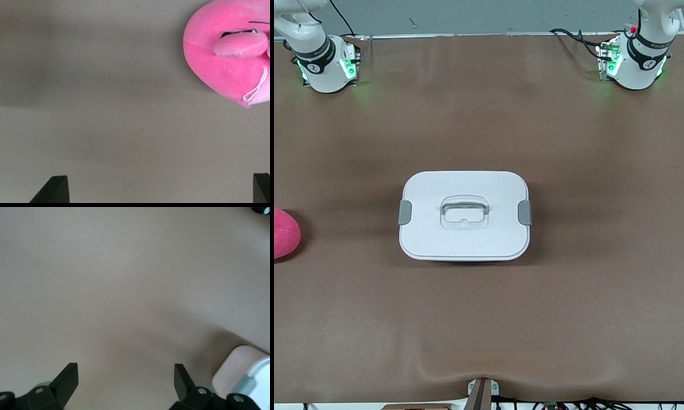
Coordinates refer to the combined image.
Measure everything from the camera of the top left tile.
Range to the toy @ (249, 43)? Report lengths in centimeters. 34.6 cm.
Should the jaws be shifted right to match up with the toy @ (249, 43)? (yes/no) Yes.
